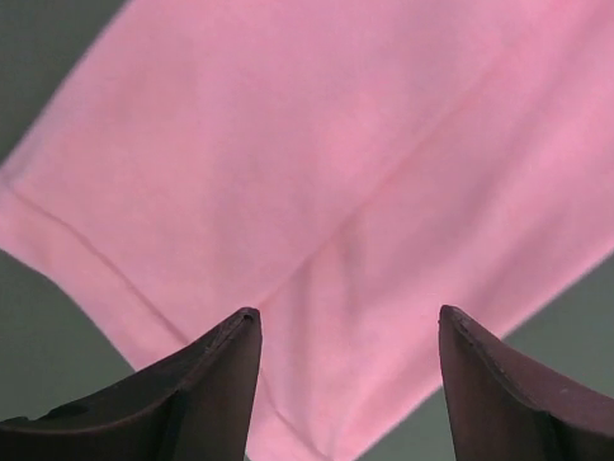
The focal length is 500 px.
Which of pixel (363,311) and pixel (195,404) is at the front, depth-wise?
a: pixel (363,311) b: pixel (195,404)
b
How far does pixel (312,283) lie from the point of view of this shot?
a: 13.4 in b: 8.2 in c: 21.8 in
b
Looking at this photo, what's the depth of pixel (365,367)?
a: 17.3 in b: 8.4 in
b
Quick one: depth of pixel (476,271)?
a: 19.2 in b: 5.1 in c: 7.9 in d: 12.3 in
c
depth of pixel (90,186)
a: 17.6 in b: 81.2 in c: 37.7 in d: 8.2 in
d
